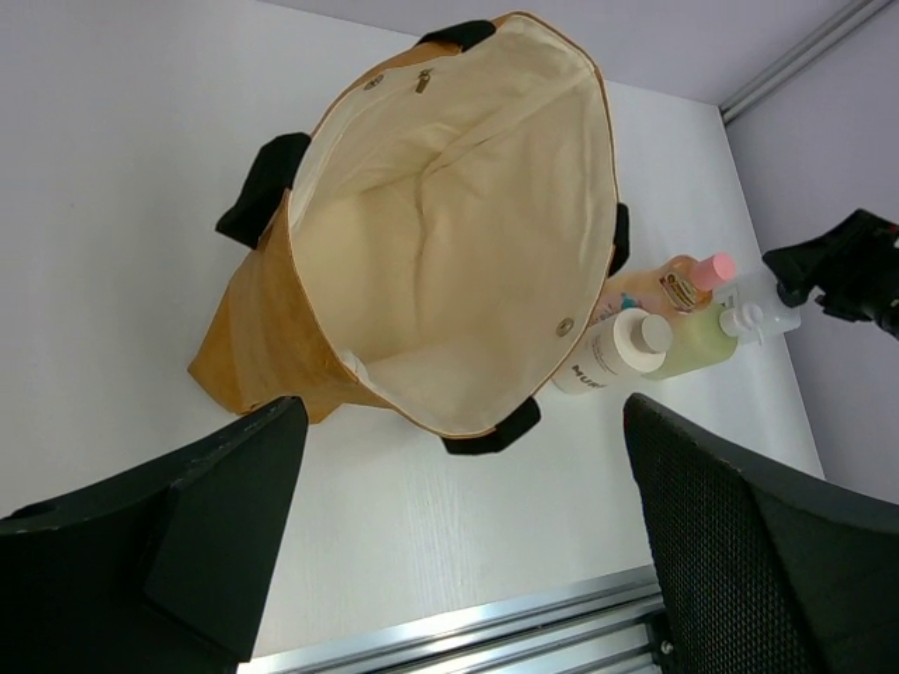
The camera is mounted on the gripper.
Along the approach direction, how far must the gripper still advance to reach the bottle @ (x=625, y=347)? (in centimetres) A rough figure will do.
about 27 centimetres
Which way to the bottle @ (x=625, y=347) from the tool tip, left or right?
right
